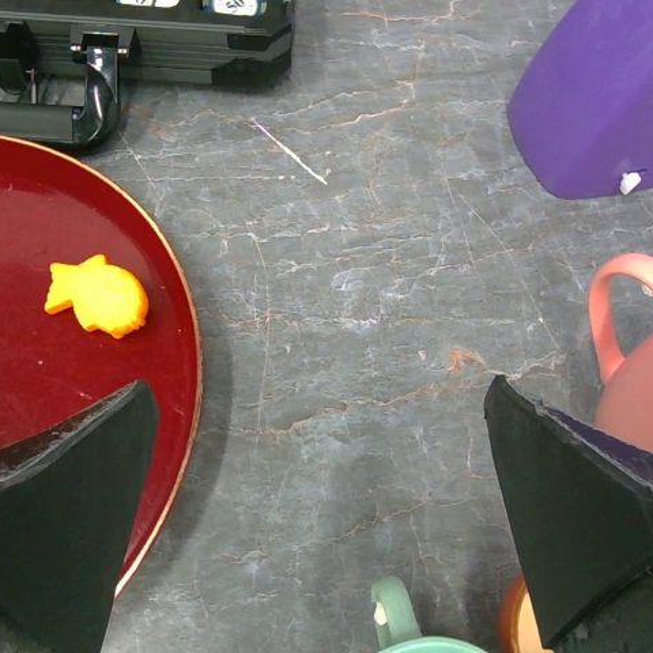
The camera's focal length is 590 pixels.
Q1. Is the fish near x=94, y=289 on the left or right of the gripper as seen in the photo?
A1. left

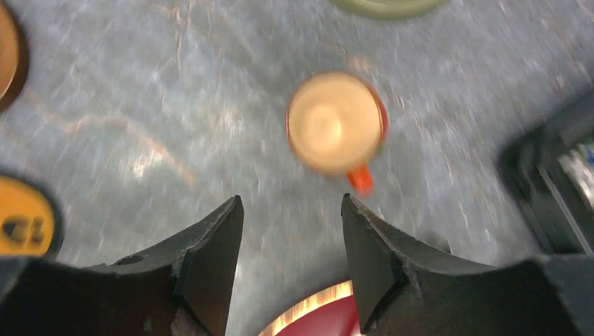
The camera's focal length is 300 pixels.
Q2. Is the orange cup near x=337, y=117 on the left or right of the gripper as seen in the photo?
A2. right

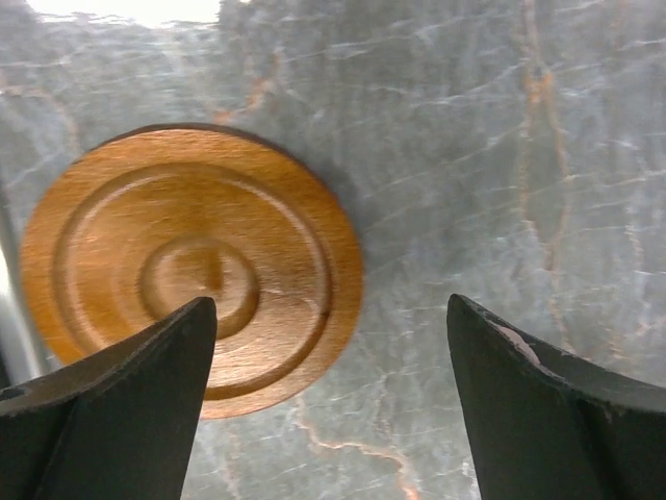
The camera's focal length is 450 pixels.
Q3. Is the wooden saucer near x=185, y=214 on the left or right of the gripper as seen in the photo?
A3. left

